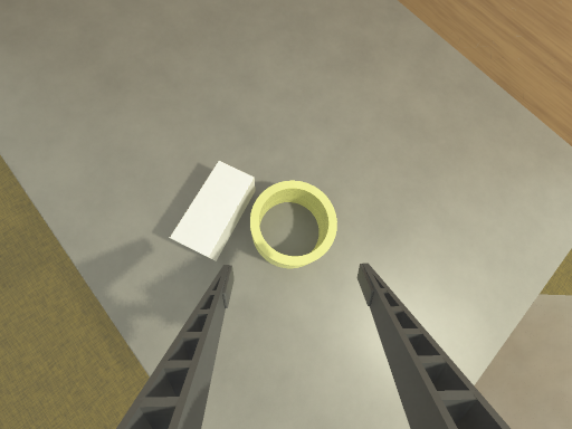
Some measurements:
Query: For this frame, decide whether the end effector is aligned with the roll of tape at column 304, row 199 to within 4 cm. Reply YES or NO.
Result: YES
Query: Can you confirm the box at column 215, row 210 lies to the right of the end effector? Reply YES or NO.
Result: NO
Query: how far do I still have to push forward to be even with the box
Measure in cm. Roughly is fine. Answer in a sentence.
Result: The box lies ahead of the gripper tips, along the gripper axis, by 11 cm.
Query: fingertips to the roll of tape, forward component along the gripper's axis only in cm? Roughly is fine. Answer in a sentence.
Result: Only counting the approach direction, the roll of tape is forward of the fingertip plane by 14 cm.
